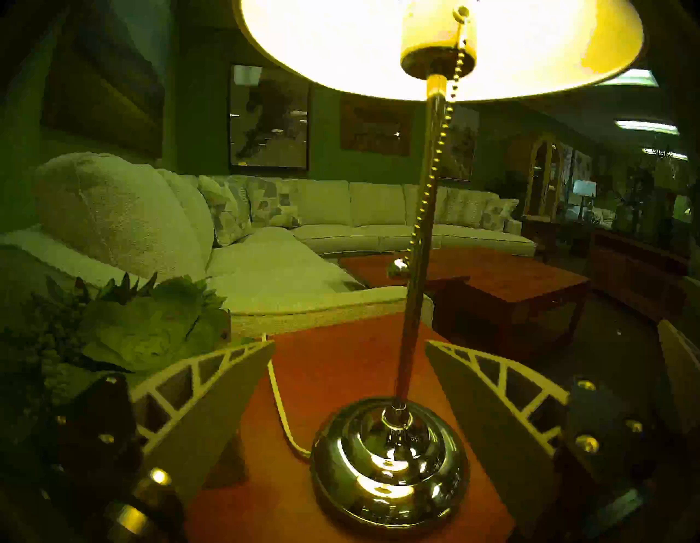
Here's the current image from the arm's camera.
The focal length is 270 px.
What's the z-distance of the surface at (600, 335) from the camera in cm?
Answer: About 170cm
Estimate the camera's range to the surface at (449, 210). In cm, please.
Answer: About 299cm
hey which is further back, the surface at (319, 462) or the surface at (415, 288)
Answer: The surface at (319, 462)
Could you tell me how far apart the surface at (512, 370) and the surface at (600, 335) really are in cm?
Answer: About 251cm
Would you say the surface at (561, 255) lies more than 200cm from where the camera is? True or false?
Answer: True
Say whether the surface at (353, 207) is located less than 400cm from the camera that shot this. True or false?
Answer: True
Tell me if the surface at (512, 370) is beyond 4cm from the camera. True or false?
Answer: True
